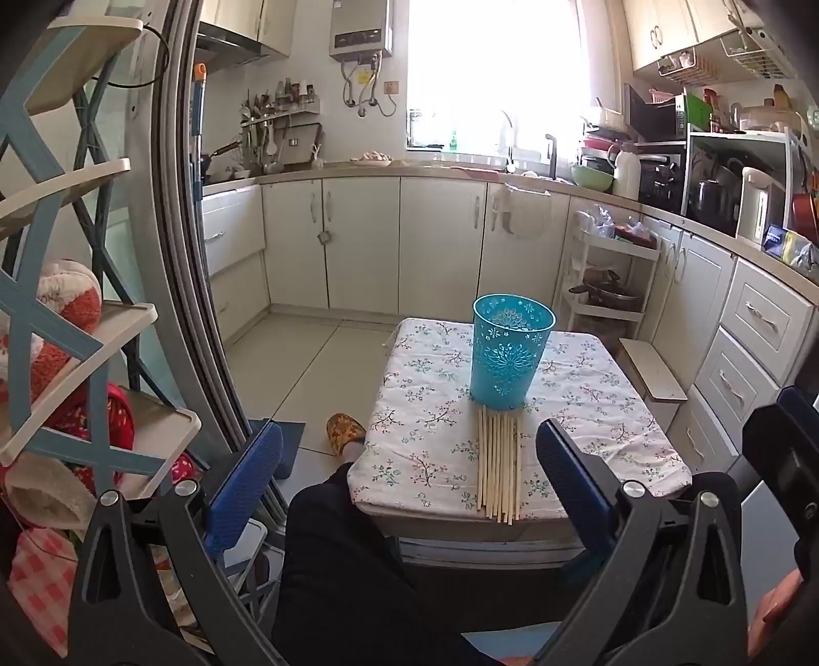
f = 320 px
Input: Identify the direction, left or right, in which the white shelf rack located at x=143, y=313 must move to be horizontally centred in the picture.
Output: right
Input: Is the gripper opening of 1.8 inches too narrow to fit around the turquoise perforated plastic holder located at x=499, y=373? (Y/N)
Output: Y.
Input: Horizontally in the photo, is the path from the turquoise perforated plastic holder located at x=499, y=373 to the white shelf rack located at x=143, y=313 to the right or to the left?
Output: left
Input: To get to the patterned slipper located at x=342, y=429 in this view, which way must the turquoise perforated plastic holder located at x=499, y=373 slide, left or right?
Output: left
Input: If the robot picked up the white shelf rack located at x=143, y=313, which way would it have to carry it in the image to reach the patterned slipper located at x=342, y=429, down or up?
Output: down
